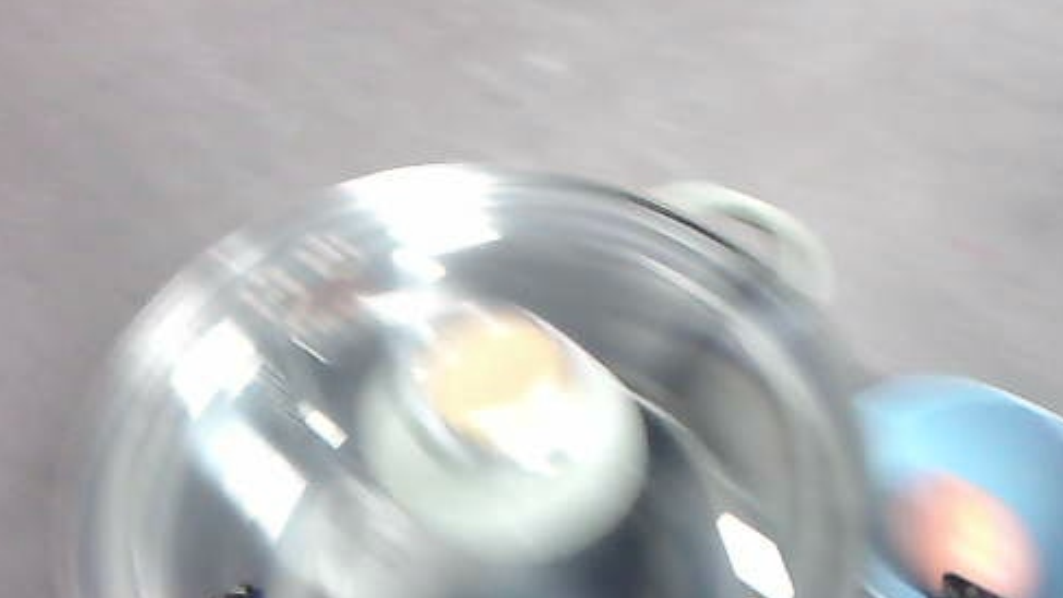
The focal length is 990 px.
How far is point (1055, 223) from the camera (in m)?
0.545
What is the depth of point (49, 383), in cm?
46.5
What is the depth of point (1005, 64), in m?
0.606
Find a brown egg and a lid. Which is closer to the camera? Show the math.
Brown egg: pixel (946, 524), depth ≈ 42.4 cm
Lid: pixel (514, 433), depth ≈ 25.0 cm
Comparison: 25.0 < 42.4
Closer to the camera: lid
